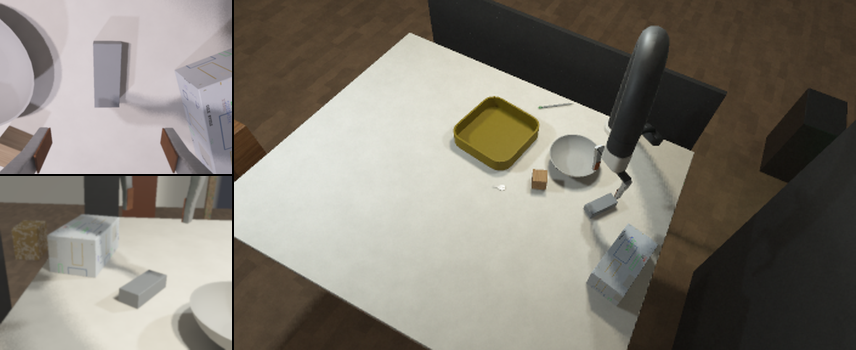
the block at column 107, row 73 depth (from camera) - 254 mm.
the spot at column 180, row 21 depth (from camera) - 260 mm.
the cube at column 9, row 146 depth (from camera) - 268 mm.
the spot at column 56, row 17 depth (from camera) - 245 mm.
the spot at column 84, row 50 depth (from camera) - 264 mm.
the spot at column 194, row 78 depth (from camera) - 242 mm.
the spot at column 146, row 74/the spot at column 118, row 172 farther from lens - The spot at column 118, row 172.
